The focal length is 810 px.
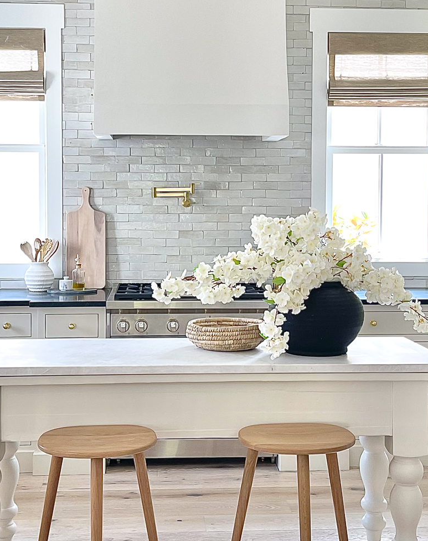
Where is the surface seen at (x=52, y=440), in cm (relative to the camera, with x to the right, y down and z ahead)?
(-49, 51, 243)

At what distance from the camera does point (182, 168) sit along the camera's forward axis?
4851mm

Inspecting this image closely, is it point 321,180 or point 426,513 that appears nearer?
point 426,513

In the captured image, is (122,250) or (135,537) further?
(122,250)

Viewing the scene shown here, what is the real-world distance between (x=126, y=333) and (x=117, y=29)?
1.63 m

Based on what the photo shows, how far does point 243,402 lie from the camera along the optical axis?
265cm

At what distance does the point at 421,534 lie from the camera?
345 centimetres

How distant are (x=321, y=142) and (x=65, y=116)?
5.05 feet

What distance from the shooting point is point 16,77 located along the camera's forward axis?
4.70 meters

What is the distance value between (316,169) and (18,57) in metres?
1.88

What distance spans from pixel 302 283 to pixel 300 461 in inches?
21.5

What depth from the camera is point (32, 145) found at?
4.82 m

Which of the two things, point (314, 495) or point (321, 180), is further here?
point (321, 180)

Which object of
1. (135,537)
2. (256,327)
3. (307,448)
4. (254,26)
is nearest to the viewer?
(307,448)

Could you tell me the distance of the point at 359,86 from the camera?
4.87 metres

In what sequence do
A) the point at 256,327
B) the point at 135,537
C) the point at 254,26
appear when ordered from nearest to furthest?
1. the point at 256,327
2. the point at 135,537
3. the point at 254,26

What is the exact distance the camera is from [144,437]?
2.45 meters

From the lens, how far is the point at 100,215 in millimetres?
4803

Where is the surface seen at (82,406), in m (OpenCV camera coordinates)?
(-0.43, 0.44, 2.62)

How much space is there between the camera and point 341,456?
4545 millimetres

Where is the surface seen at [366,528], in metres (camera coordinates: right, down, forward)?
(0.60, 1.02, 3.21)

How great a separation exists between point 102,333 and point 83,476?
766 mm

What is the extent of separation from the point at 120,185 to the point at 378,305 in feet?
5.45
